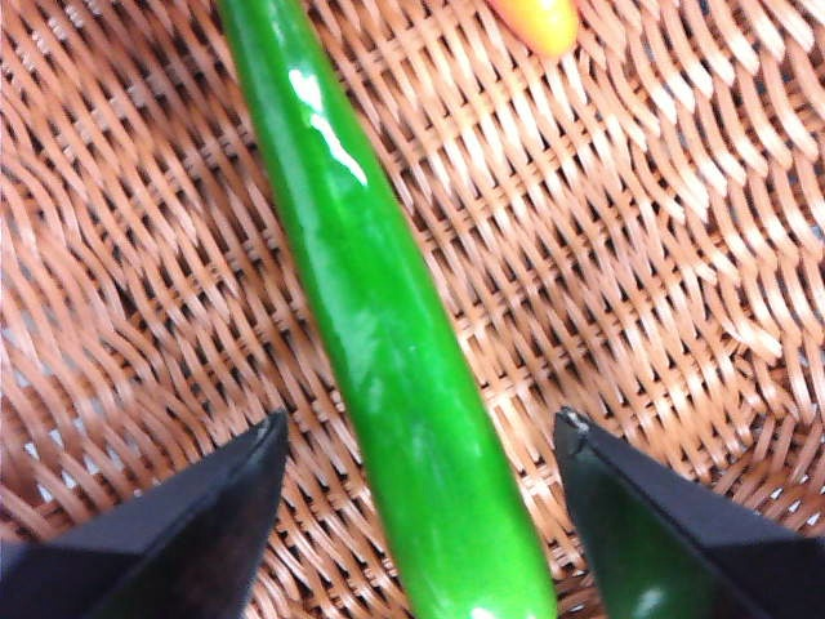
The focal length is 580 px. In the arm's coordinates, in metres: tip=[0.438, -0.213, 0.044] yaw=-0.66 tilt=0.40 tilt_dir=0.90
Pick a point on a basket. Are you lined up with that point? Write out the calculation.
Basket: pixel (614, 203)
Going straight down, the gripper lands at: (421, 428)
Offset right in the picture ≈ 0.051 m
Offset up in the picture ≈ 0.056 m
Picture right, in the arm's axes = (cos(yaw), sin(yaw)) = (cos(-0.66), sin(-0.66)) = (0.790, -0.613)
Picture up, in the arm's axes = (-sin(yaw), cos(yaw)) = (0.613, 0.790)
Move = offset right × picture right + offset up × picture up = 0.051 × (0.790, -0.613) + 0.056 × (0.613, 0.790) = (0.075, 0.013) m
Target = tip + move = (0.438, -0.213) + (0.075, 0.013) = (0.513, -0.200) m
Distance to move = √(0.075² + 0.013²) = 0.076 m
Lined up (within 0.02 m)? 0.076 ≥ 0.02, so no
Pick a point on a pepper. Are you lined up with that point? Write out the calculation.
Pepper: pixel (465, 547)
Going straight down, the gripper lands at: (421, 428)
Offset right in the picture ≈ 0.009 m
Offset up in the picture ≈ -0.023 m
Picture right, in the arm's axes = (cos(yaw), sin(yaw)) = (cos(-0.66), sin(-0.66)) = (0.790, -0.613)
Picture up, in the arm's axes = (-sin(yaw), cos(yaw)) = (0.613, 0.790)
Move = offset right × picture right + offset up × picture up = 0.009 × (0.790, -0.613) + (-0.023) × (0.613, 0.790) = (-0.007, -0.024) m
Target = tip + move = (0.438, -0.213) + (-0.007, -0.024) = (0.431, -0.237) m
Distance to move = √((-0.007)² + (-0.024)²) = 0.025 m
Lined up (within 0.02 m)? 0.025 ≥ 0.02, so no
